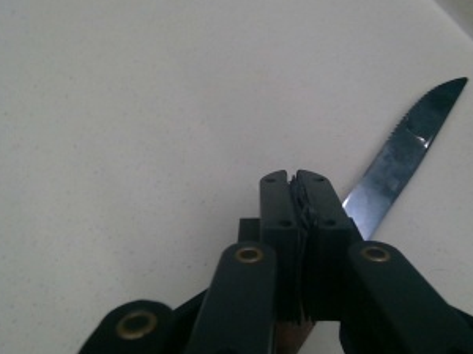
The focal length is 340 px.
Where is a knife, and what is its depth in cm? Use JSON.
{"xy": [404, 153], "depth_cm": 13.6}
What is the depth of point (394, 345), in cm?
5.1
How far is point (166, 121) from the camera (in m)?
0.125
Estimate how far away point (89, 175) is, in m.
0.113
